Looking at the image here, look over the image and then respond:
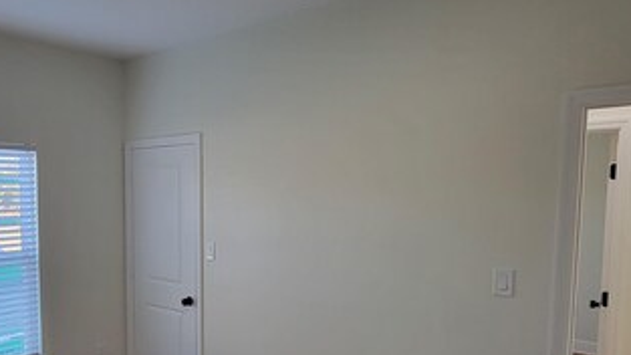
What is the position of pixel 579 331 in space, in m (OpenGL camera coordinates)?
(2.72, -1.70, -6.11)

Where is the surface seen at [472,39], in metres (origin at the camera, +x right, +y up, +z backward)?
(0.66, 0.61, -2.61)

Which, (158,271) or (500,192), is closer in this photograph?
(500,192)

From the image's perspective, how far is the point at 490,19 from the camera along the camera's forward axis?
2568 millimetres

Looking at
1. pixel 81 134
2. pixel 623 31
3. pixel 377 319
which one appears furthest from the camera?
pixel 81 134

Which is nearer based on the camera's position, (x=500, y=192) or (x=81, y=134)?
(x=500, y=192)

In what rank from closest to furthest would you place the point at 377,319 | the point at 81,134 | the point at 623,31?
the point at 623,31 → the point at 377,319 → the point at 81,134

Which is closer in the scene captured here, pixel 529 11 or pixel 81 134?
pixel 529 11

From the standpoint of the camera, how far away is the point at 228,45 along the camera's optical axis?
11.0ft

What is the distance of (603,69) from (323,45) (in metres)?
1.28

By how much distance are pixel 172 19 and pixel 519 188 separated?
2050 mm

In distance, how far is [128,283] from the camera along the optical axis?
3.83m

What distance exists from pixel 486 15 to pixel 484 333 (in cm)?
143

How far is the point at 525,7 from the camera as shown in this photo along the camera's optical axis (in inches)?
98.3

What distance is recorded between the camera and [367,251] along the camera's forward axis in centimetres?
281

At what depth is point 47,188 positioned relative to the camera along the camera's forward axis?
326 centimetres

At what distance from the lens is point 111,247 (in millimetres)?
3736

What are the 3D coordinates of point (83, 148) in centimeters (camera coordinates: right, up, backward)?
(-173, 23, -353)

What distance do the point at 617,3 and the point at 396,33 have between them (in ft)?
2.84

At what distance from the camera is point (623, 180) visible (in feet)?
10.8

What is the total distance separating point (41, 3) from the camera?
259cm

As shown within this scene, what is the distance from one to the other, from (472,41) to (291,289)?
62.5 inches

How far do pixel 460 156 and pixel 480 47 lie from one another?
488 millimetres
